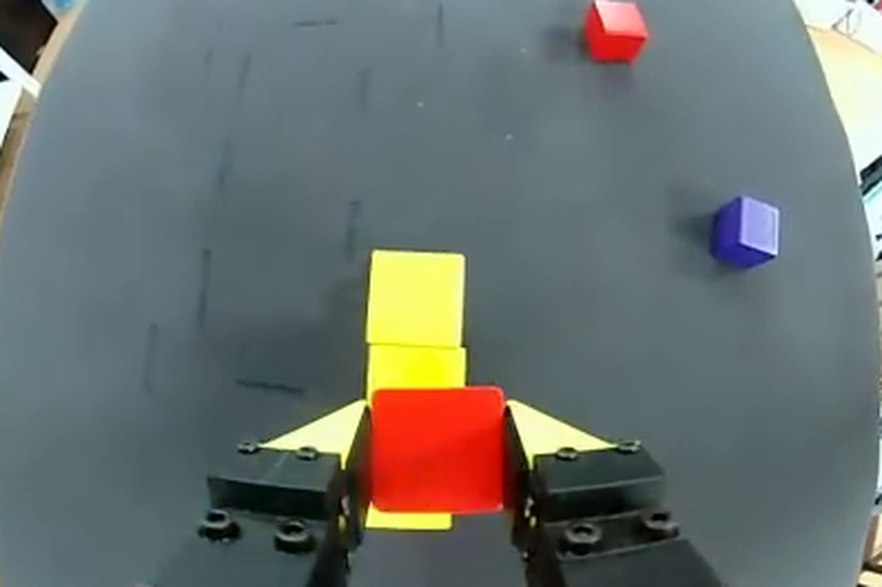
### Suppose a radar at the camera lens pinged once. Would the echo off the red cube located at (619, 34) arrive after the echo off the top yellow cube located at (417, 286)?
yes

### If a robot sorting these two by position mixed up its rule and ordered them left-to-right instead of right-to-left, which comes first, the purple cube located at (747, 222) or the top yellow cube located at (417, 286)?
the top yellow cube

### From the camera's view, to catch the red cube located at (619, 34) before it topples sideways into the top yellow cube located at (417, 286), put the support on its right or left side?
left

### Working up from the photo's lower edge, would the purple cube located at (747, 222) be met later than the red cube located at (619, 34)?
no

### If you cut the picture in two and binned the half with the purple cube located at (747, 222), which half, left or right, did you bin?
right

